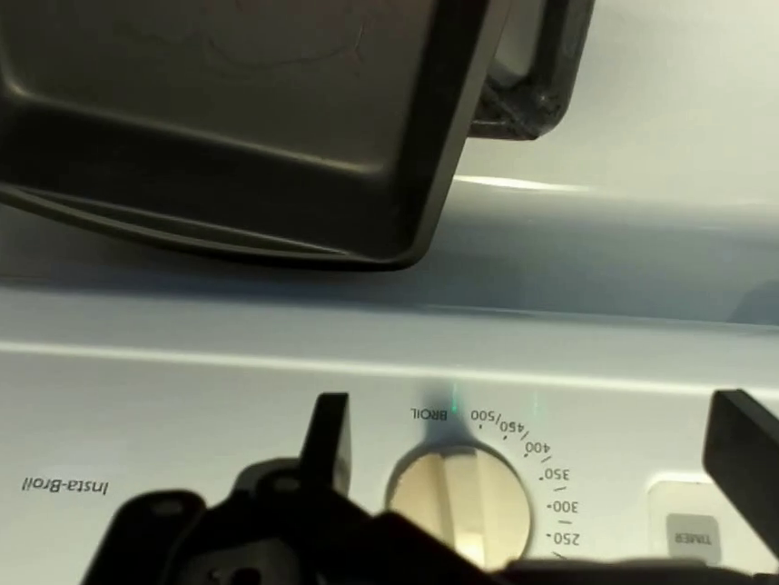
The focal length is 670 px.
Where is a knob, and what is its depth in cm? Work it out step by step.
Location: (463, 505)
Opposite edges: (404, 457), (529, 535)
Size in pixels = √((529 - 404)² + (535 - 457)²) = 147 px
Actual size ≈ 5.2 cm
Distance from the camera = focal length · actual size / size in pixels = 670 · 5.2 / 147 = 23.7 cm
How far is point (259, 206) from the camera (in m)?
0.305
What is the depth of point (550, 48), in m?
0.303
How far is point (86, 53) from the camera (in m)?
0.288
